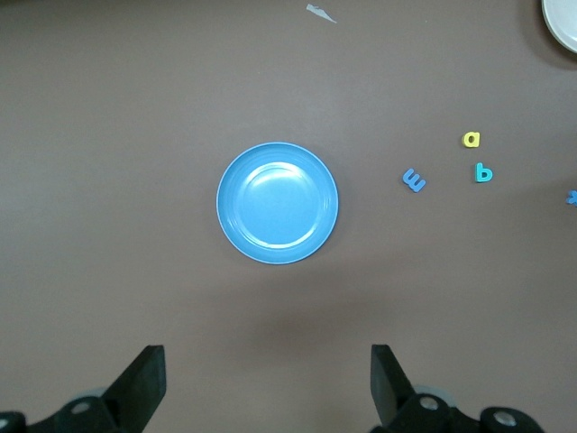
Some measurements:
1. how far till the fingertips are even with the blue plate @ x=277, y=196
Use millimetres.
about 426 mm
